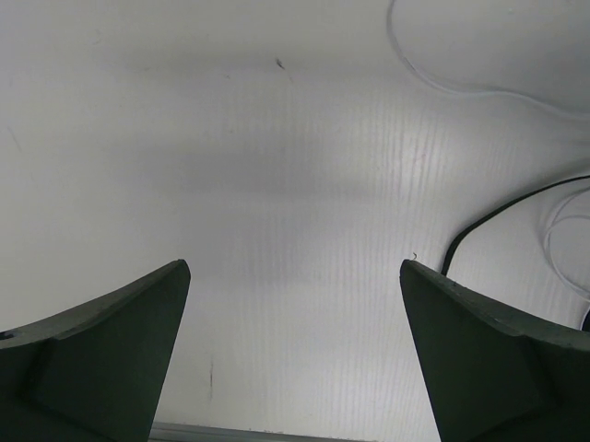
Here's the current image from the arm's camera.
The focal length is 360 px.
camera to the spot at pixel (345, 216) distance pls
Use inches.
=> That's 9.4in.
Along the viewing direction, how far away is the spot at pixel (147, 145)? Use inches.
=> I'd say 9.5in.
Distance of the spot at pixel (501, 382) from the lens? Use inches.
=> It's about 3.0in away.
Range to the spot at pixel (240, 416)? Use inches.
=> It's 11.3in away.
